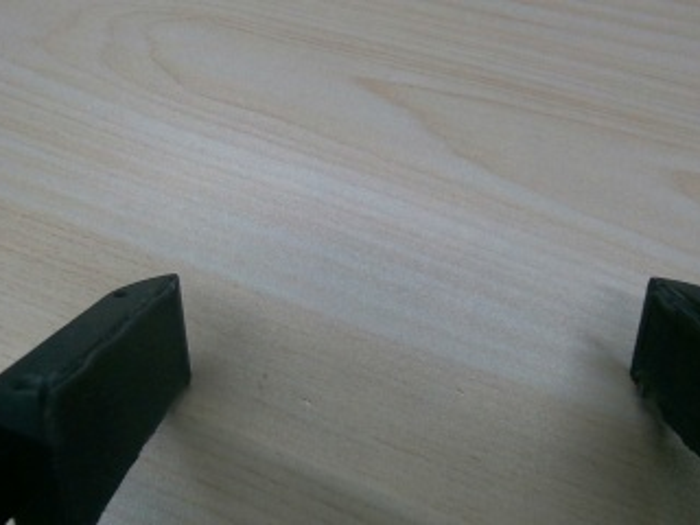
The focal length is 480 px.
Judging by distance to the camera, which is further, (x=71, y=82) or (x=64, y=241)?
(x=71, y=82)

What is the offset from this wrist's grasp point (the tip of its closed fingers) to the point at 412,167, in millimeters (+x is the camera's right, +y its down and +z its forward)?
(4, -31, 12)

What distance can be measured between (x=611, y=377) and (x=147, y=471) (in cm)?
9.6

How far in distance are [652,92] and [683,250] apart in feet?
0.170

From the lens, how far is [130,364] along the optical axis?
69mm

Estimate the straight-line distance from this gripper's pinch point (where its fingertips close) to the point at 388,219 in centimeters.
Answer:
1.8

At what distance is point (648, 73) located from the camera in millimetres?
137

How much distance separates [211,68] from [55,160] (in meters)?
0.050

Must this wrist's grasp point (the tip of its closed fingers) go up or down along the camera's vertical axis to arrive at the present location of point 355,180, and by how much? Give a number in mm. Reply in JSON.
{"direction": "up", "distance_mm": 28}

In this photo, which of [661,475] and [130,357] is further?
[661,475]

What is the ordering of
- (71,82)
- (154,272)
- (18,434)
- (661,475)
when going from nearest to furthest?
(18,434) → (661,475) → (154,272) → (71,82)

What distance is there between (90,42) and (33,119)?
1.27 inches

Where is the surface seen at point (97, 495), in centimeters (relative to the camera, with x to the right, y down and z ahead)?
(-3.3, 3.1, 6.4)

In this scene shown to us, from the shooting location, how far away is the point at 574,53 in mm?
141

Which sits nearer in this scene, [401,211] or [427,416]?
[427,416]

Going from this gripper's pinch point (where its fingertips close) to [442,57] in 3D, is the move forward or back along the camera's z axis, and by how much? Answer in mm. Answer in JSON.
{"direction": "forward", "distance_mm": 30}

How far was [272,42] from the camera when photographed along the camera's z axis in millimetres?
147

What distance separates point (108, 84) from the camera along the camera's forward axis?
0.465 feet

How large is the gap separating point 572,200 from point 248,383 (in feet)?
0.295

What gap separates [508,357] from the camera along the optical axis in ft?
0.332

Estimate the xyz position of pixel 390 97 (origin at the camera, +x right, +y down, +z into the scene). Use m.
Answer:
(0.012, -0.047, 0.136)

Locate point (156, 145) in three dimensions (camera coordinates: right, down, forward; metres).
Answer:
(-0.052, -0.032, 0.131)

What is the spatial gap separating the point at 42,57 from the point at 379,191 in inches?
4.48

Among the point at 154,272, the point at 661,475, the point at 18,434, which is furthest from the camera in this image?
the point at 154,272

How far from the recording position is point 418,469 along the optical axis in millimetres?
92

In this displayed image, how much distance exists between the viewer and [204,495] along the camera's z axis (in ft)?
0.299

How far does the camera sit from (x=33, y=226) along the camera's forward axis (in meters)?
0.120
